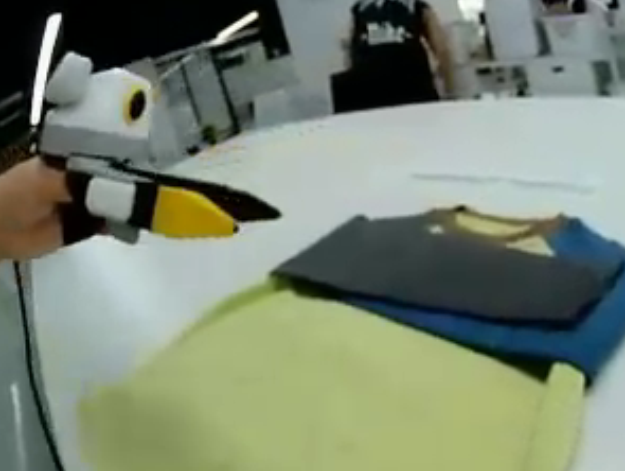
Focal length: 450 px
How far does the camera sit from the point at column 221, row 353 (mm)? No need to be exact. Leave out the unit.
364
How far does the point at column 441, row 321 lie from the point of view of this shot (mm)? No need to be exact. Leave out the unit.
303
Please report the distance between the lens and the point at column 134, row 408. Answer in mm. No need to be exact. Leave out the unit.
335
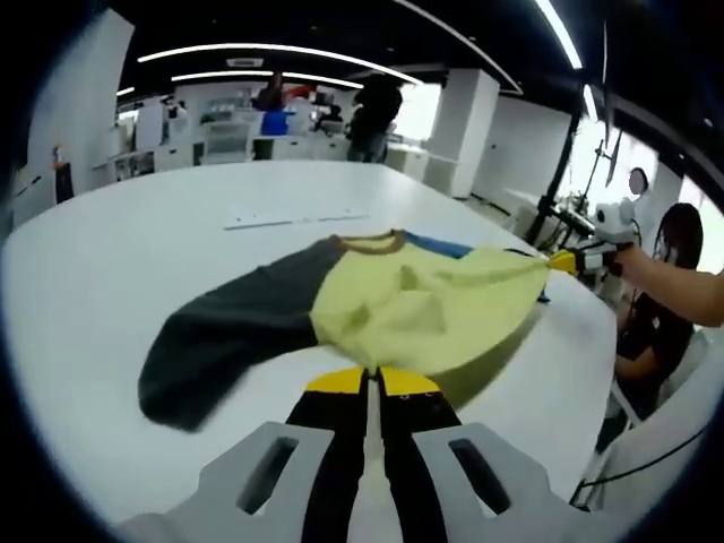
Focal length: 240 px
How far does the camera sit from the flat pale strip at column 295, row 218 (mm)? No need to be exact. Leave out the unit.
429
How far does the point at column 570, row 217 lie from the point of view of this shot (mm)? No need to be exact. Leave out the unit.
544
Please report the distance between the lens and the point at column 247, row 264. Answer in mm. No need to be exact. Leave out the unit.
293
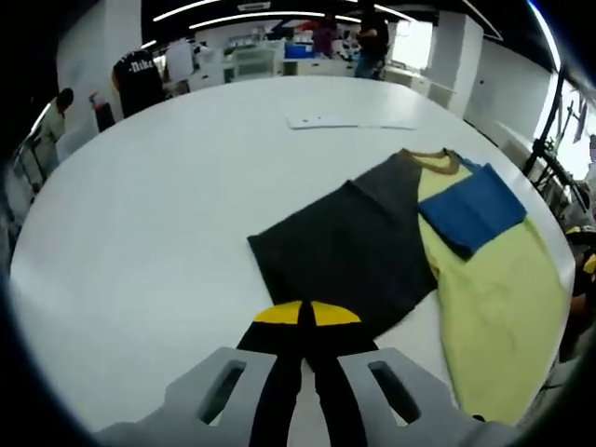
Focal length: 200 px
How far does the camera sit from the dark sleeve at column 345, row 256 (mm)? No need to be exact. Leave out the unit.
159
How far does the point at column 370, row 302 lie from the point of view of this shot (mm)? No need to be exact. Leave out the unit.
137
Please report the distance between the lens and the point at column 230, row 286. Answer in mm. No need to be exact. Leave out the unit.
146
